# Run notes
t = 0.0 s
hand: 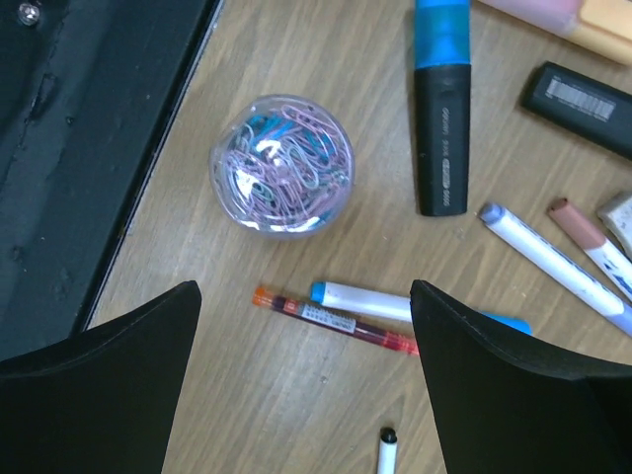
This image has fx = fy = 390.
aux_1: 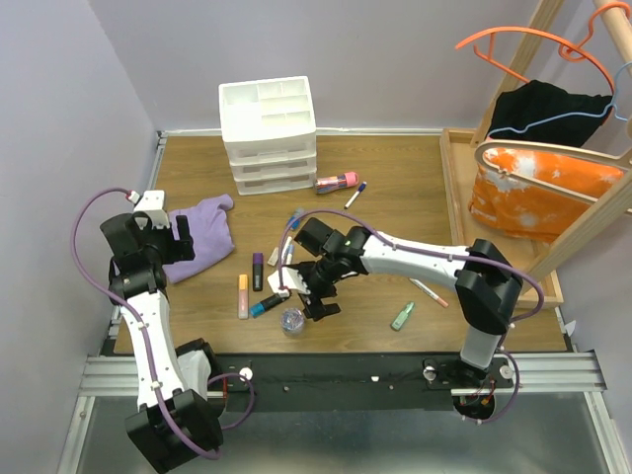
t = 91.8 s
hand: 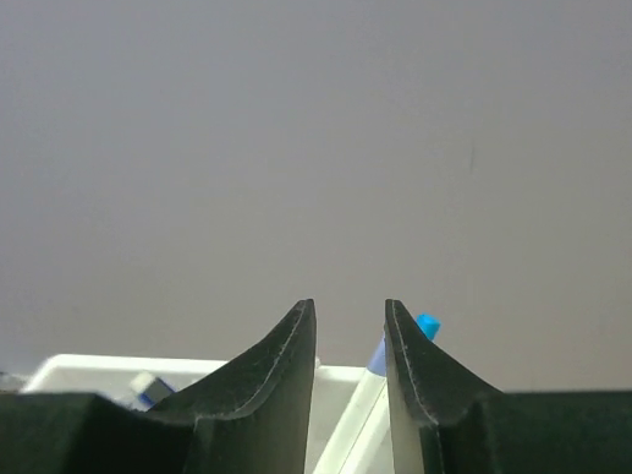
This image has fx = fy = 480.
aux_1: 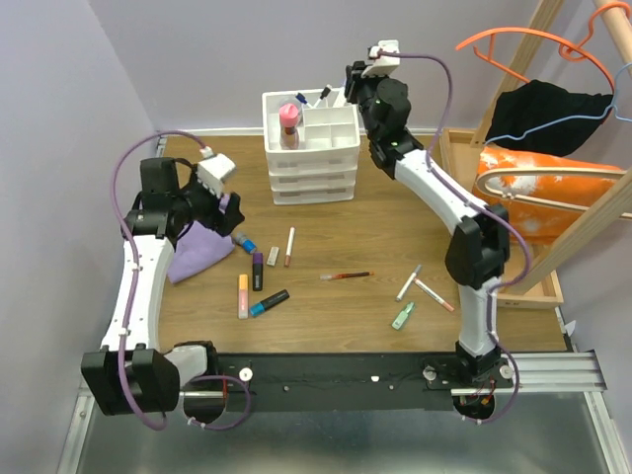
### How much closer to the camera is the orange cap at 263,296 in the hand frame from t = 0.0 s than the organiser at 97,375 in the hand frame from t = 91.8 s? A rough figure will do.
7 cm

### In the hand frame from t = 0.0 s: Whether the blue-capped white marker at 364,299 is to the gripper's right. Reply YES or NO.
YES

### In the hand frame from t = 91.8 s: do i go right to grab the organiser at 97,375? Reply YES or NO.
NO

